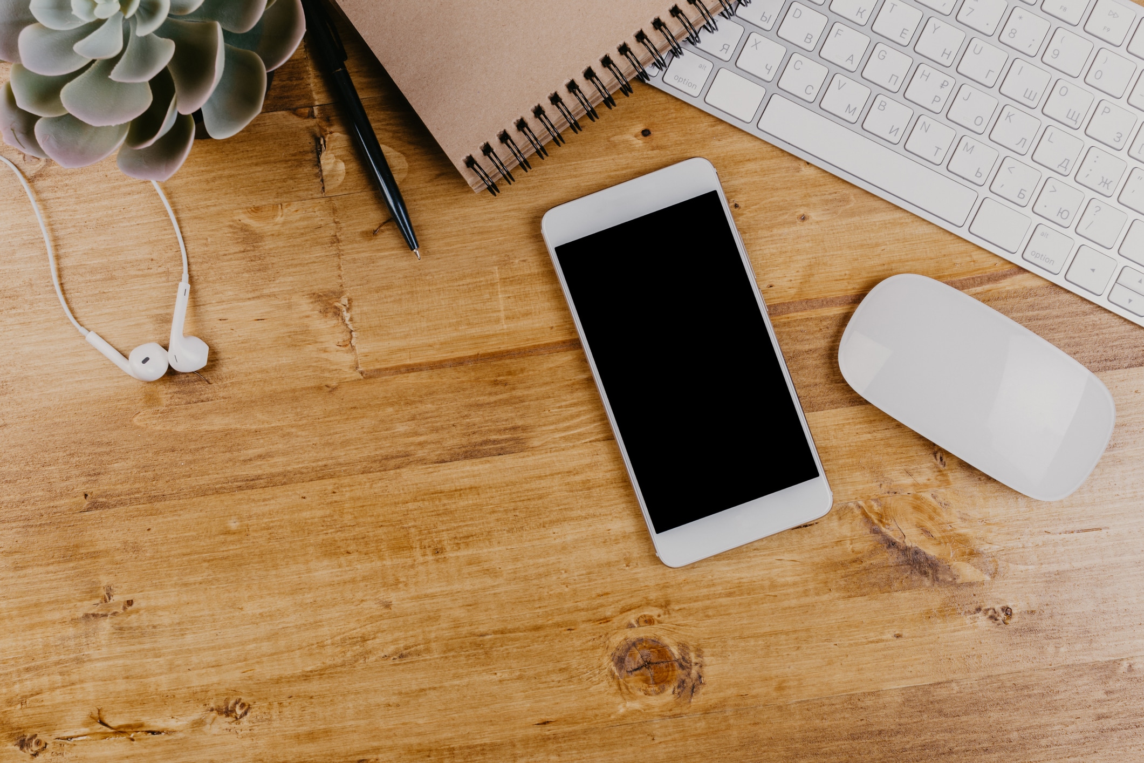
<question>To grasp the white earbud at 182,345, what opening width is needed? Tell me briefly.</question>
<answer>1.5cm or so.</answer>
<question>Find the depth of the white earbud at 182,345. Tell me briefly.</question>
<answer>I'd say 31.4cm.</answer>
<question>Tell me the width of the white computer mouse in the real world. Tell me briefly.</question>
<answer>5.6cm, roughly.</answer>
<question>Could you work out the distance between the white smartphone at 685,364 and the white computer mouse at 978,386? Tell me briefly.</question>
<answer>Best guess: 11.4cm.</answer>
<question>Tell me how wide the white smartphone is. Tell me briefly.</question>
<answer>The white smartphone: about 7.3cm.</answer>
